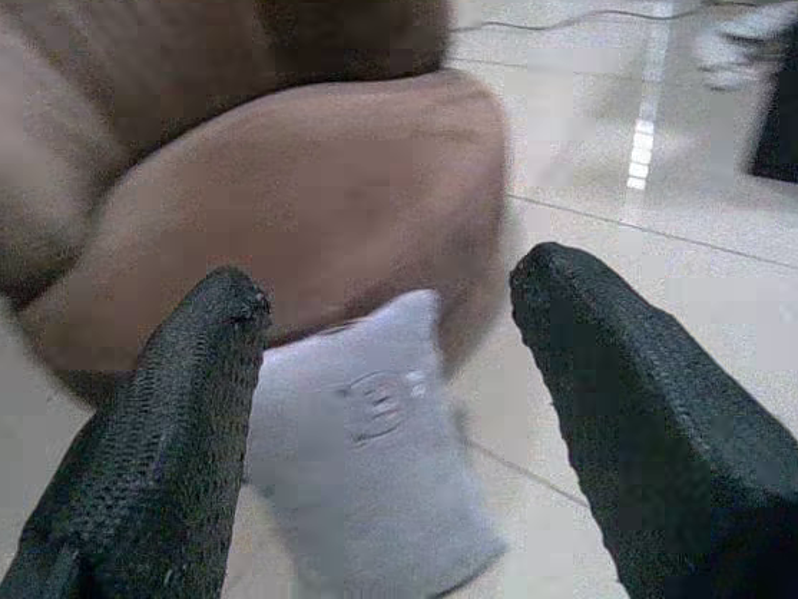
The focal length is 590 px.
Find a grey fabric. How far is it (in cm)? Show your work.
Position in the image: (358, 463)
Opposite edges: (257, 488), (458, 434)
Size in pixels = √((458 - 257)² + (488 - 434)²) = 208 px
Real size ≈ 22.7 cm
Distance = focal length × real size / size in pixels = 590 × 22.7 / 208 = 64.4 cm
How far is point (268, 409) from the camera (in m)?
0.585
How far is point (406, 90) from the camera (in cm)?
90.5
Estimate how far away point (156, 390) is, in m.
0.066
